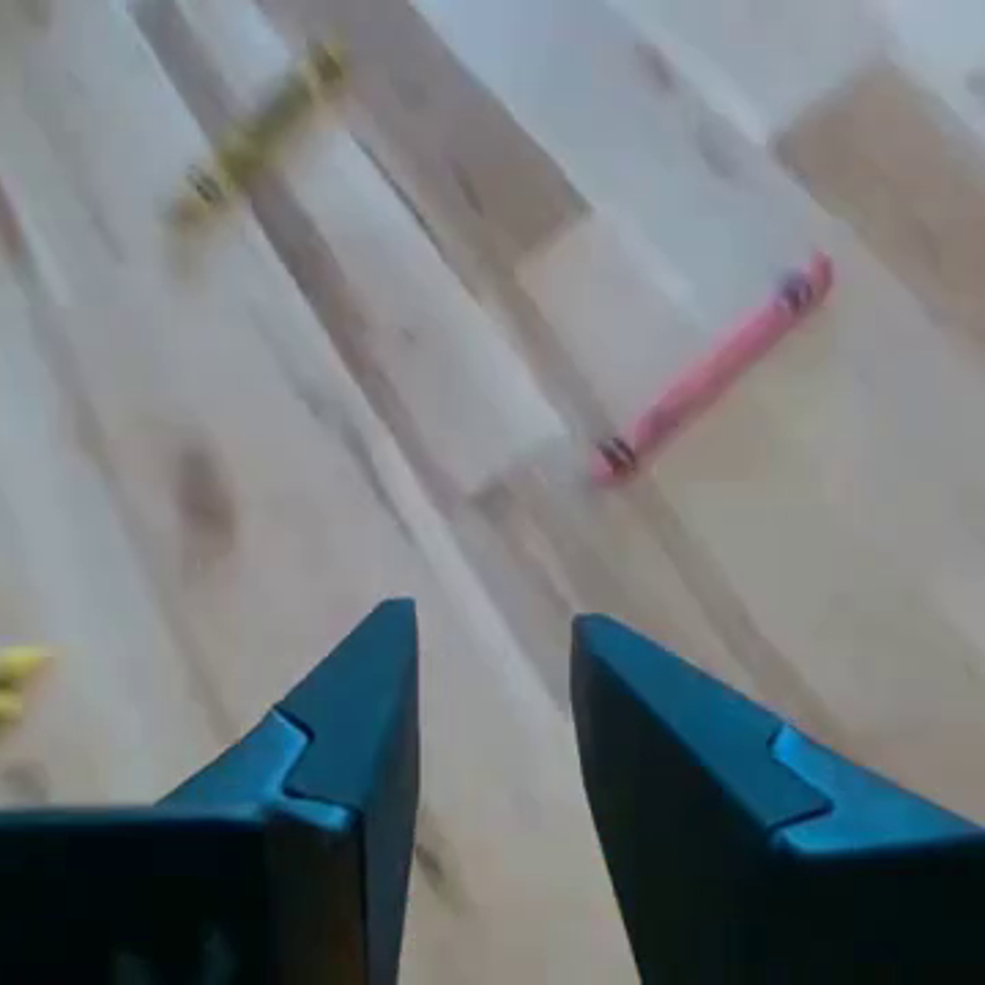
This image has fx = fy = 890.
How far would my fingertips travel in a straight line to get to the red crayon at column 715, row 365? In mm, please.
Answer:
149mm
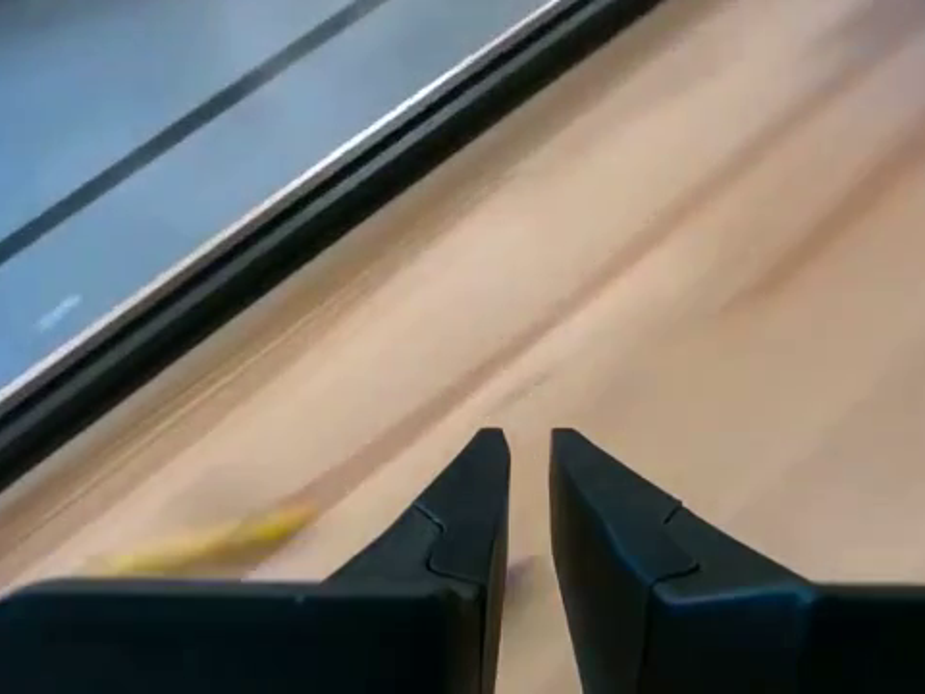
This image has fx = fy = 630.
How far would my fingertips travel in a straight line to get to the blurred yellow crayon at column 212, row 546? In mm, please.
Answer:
163mm
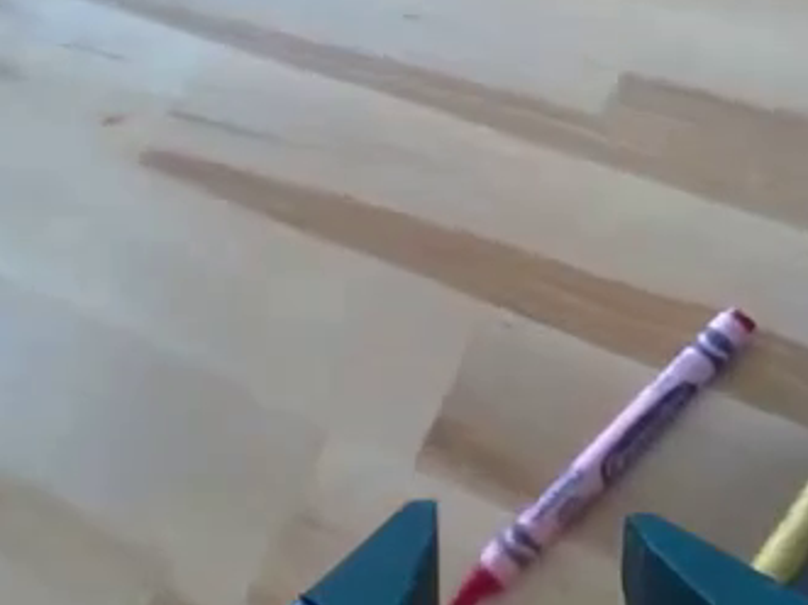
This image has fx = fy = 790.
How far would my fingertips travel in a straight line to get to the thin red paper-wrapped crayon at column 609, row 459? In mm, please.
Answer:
71mm
